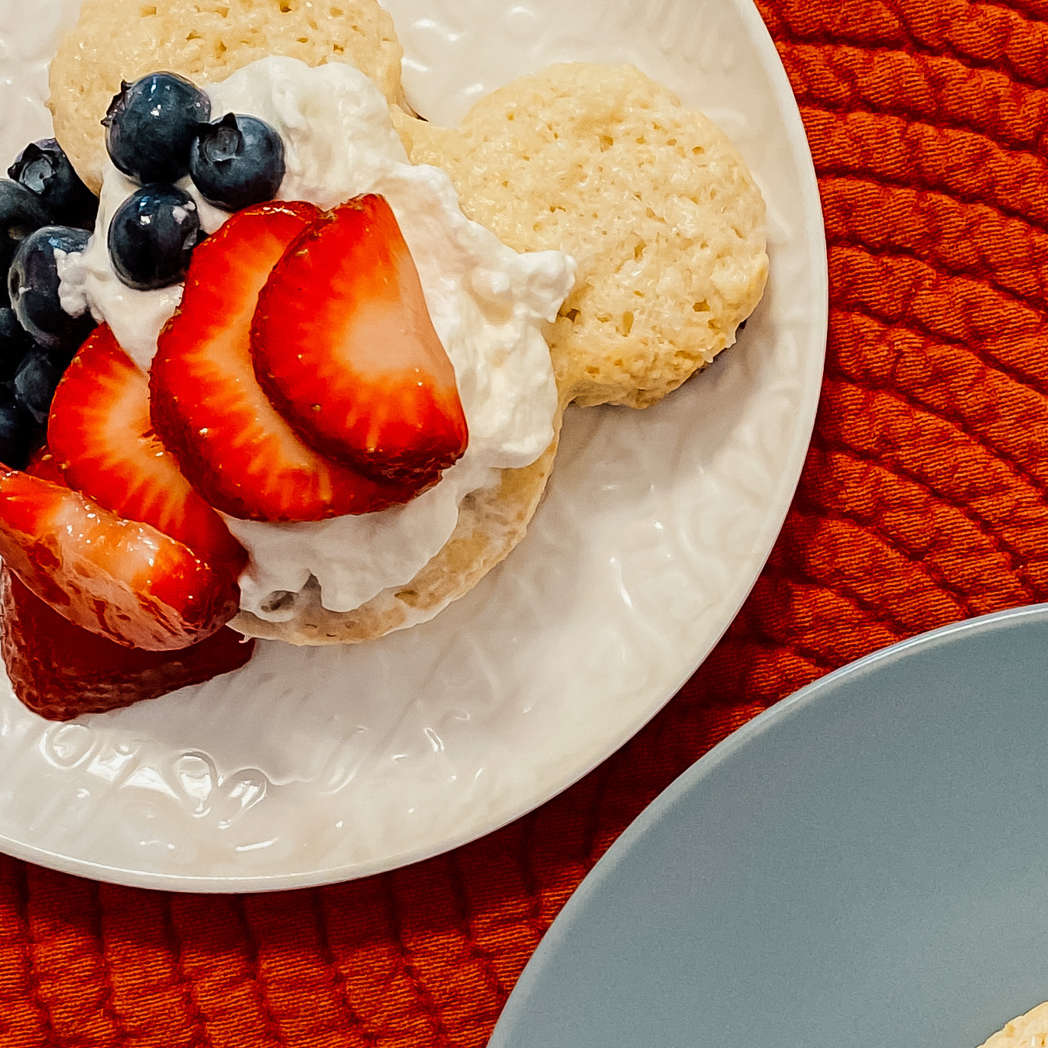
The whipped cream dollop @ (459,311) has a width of 7 cm.
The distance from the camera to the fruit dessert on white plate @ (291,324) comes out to 34 cm.
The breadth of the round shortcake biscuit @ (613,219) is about 5 cm.
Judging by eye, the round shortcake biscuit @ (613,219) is 36 cm from the camera.
